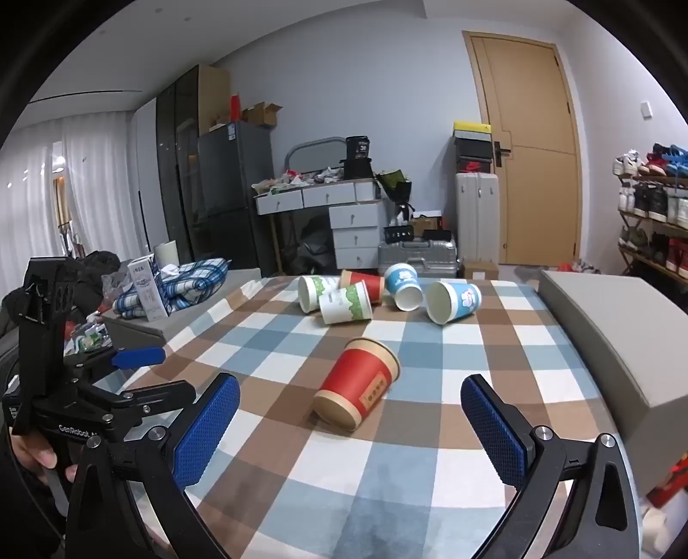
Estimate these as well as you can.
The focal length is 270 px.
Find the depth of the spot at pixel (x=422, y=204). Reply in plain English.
That's 6.5 feet.
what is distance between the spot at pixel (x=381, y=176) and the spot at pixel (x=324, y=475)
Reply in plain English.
Close to 6.1 feet.
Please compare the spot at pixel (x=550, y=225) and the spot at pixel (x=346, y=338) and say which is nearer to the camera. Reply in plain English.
The spot at pixel (x=346, y=338) is nearer the lens.
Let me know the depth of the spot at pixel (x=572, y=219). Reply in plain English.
5.2 feet from the camera.
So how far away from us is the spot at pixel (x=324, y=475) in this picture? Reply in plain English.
Looks like 0.6 feet.
